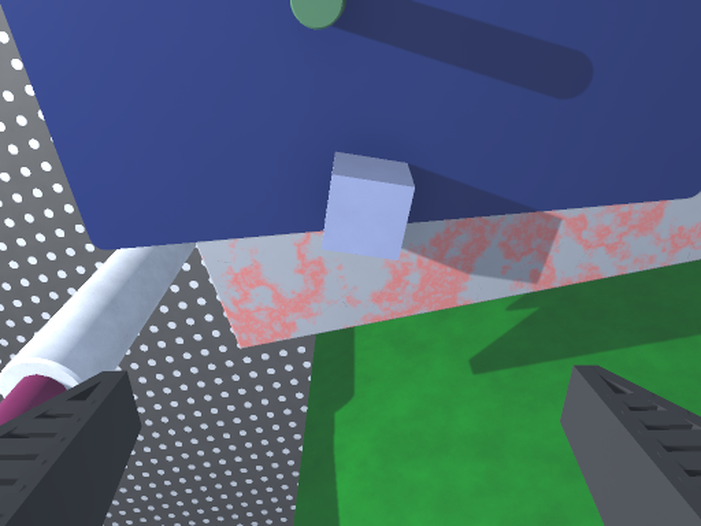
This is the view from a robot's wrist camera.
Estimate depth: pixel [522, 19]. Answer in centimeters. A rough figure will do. 36 centimeters
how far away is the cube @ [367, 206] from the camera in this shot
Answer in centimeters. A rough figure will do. 36 centimeters
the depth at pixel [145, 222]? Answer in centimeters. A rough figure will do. 43 centimeters
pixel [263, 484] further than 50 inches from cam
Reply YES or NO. YES
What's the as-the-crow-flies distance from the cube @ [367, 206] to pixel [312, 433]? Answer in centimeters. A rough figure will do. 44 centimeters
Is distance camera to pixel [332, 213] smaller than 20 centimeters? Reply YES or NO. NO
